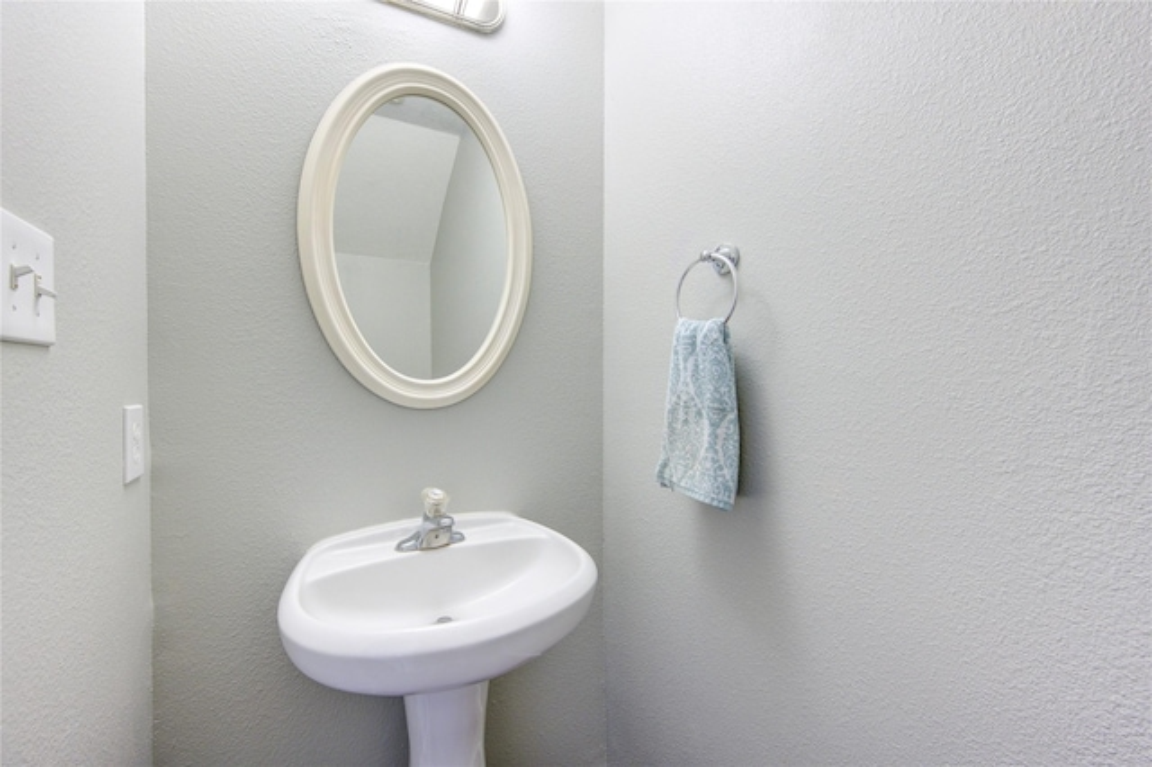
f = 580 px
The real width of the white mirror frame is roughly 41.2 centimeters.
For the blue patterned towel at pixel (701, 416), the width is 11.6 centimeters.
The chrome towel ring has a depth from the camera of 98.1 centimeters.
In actual size, the bigger of the blue patterned towel at pixel (701, 416) and the white mirror frame is the white mirror frame.
Based on the photo, the length of the light switch plate at pixel (134, 443) is estimated at 11.0 centimeters.
